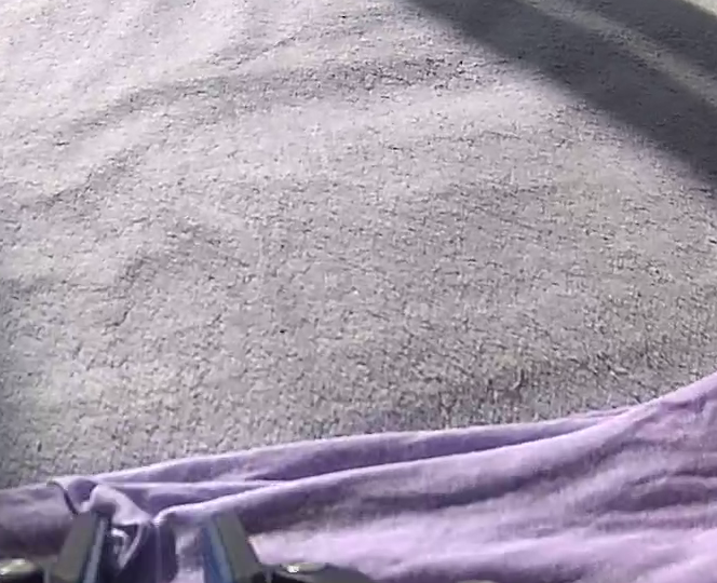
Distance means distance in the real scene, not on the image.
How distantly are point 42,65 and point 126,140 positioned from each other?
0.392 feet

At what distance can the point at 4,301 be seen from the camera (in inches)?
9.80

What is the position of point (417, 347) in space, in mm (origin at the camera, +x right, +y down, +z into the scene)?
(16, 15, 222)

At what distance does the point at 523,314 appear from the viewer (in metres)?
0.229

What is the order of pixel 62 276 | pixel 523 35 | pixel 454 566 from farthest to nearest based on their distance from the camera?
pixel 523 35 > pixel 62 276 > pixel 454 566

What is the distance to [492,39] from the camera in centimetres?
37.3

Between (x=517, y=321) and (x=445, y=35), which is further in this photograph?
(x=445, y=35)

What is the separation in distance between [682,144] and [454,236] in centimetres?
11.4

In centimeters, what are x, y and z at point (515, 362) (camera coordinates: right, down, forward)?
(4.3, 1.8, 21.7)

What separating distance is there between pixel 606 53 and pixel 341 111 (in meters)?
0.135

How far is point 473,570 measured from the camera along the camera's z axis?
0.148m

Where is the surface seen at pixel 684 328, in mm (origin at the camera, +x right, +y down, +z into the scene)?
(97, 9, 224)

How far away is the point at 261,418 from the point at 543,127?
0.558ft

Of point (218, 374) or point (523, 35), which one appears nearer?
point (218, 374)

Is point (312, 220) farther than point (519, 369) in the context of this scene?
Yes

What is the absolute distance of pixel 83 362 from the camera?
22.6 cm

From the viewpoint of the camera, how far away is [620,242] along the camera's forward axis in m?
0.254

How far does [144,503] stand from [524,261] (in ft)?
0.449

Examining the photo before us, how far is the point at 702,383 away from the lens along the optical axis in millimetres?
197

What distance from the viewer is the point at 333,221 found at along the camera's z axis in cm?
26.7

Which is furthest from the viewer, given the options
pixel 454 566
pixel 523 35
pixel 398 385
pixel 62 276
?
pixel 523 35

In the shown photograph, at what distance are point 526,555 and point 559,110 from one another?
0.214 meters

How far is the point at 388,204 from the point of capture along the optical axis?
0.272 meters
